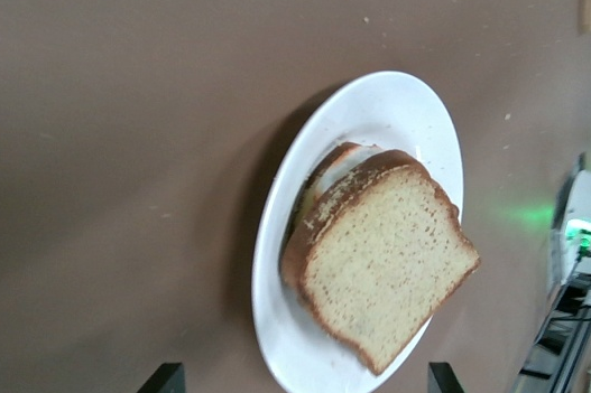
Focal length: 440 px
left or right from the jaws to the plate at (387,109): right
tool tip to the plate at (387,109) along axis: 4.8 inches
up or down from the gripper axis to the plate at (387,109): up
